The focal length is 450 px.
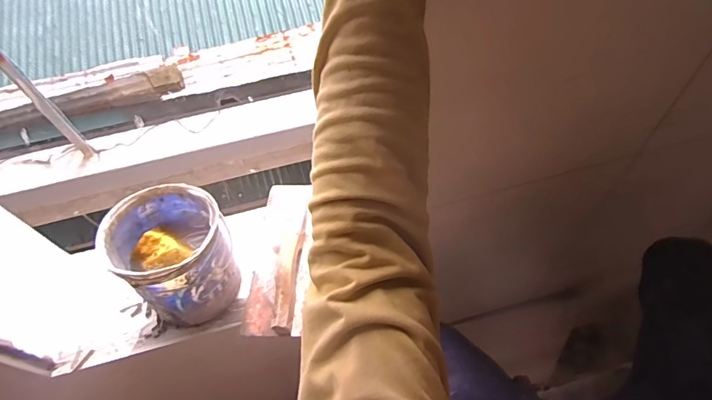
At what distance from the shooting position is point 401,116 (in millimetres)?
273

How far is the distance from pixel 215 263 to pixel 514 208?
0.843 meters

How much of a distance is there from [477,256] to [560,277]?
239mm

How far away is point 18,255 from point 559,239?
1.224m

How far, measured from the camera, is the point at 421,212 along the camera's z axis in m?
0.289

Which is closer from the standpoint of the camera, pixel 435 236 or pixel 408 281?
pixel 408 281

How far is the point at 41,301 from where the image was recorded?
821 mm

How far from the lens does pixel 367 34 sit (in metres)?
0.255

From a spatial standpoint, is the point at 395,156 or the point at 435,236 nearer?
the point at 395,156

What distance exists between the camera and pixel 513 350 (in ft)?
4.565

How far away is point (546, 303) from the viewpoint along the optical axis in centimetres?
132.8

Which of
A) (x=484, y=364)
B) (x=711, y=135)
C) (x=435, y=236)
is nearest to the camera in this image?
(x=484, y=364)

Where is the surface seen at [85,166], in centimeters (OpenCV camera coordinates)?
(-143.7, -18.2, 248.7)

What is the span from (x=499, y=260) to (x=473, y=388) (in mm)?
719

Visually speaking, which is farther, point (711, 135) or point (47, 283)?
point (711, 135)

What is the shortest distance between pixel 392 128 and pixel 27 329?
2.654ft

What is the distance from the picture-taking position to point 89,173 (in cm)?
251.7

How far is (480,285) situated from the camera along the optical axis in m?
1.348

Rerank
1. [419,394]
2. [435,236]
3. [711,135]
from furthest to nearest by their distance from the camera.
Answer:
[435,236], [711,135], [419,394]

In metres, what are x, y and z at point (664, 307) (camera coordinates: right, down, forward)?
(0.417, 0.145, 0.593)

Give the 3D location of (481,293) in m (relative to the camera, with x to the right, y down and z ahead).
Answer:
(0.379, 0.280, 1.351)

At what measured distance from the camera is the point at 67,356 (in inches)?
32.59

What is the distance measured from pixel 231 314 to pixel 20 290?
349 mm
